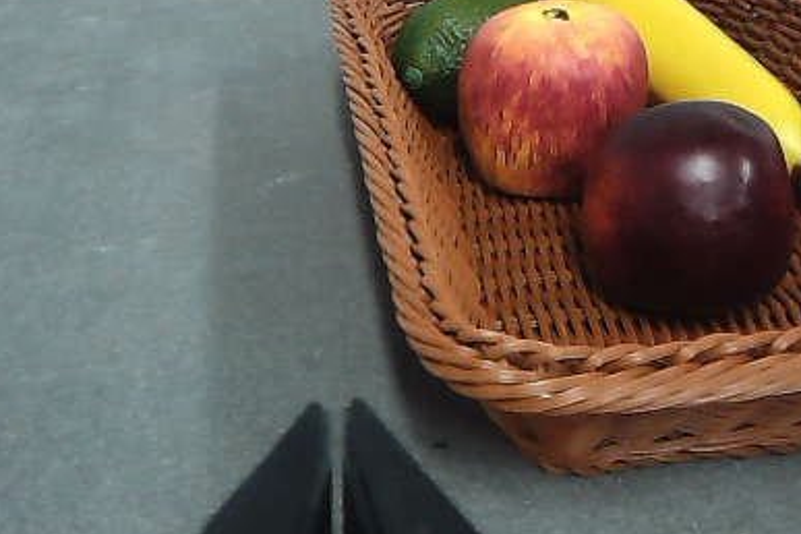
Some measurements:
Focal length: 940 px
Would a 1 inch slot accommodate the plum at (690, 205) widthwise?
Answer:
nope
Compute the norm of the vector from the wicker basket at (489, 338) to the green fruit at (458, 38). Roughly is fine. Reply in plain English.
Answer:
My estimate is 8 inches.
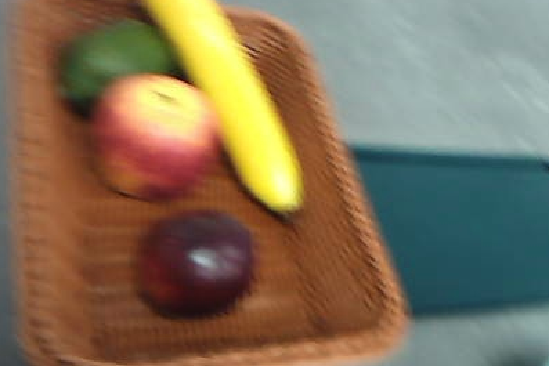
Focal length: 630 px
Would a 1 inch slot accommodate the apple-like fruit at (154, 134) widthwise?
Answer:
nope
Compute the norm of the vector from the apple-like fruit at (154, 134) to the basket at (333, 308). Roughly is fine. Reply in plain English.
Answer:
My estimate is 6 inches.
